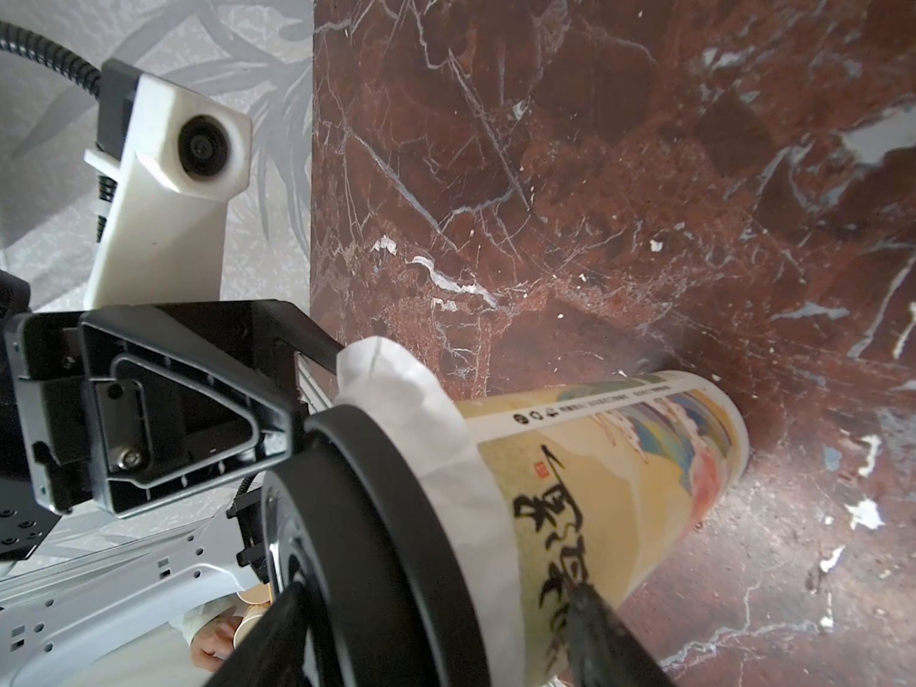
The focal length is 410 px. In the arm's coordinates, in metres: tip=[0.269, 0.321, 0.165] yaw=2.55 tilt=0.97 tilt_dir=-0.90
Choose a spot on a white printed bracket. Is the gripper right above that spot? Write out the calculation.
White printed bracket: at (169, 164)
Where the gripper would land: (722, 440)
Error right in the picture ~ -0.110 m
Error up in the picture ~ 0.102 m
Picture right, in the arm's axes = (cos(yaw), sin(yaw)) = (cos(2.55), sin(2.55)) = (-0.830, 0.558)
Picture up, in the arm's axes = (-sin(yaw), cos(yaw)) = (-0.558, -0.830)
Move = error right * picture right + error up * picture up = -0.110 * (-0.830, 0.558) + 0.102 * (-0.558, -0.830) = (0.034, -0.146) m
Target = tip + move = (0.269, 0.321) + (0.034, -0.146) = (0.303, 0.175) m
Length of the move = sqrt(0.034**2 + (-0.146)**2) = 0.150 m
Lined up (within 0.02 m)? 0.150 >= 0.02, so no
